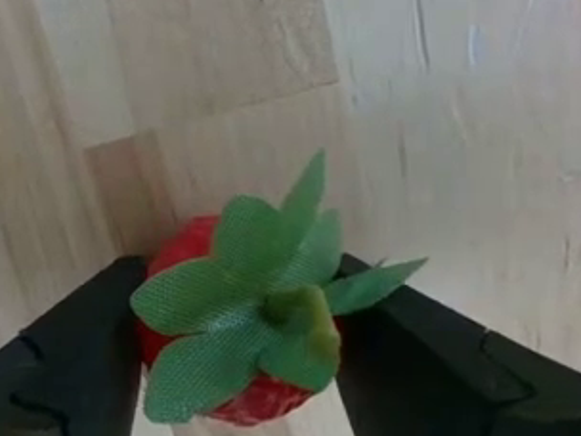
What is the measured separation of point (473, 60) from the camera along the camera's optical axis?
104 millimetres

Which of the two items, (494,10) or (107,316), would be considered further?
(494,10)

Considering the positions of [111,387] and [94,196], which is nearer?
[111,387]

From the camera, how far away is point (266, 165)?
0.343ft

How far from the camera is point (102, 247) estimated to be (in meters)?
0.105

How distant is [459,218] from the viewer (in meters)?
0.113

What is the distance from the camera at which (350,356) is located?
9.6cm

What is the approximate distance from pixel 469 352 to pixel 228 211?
35 mm

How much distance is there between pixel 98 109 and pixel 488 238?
70mm

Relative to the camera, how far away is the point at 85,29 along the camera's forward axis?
9.3 cm

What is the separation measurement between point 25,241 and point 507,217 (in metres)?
0.083

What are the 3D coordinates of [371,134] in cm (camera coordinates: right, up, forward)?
(1.3, 1.4, 10.6)

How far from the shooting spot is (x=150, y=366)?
8.6 cm

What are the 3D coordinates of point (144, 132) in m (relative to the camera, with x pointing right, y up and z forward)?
(-0.024, 0.014, 0.100)

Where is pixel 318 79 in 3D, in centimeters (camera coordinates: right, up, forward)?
(0.4, 2.2, 10.1)

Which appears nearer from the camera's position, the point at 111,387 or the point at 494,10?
the point at 111,387

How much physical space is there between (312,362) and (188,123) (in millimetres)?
43

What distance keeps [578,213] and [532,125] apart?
1.8 centimetres

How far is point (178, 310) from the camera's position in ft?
0.279

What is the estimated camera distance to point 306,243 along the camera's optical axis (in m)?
0.089
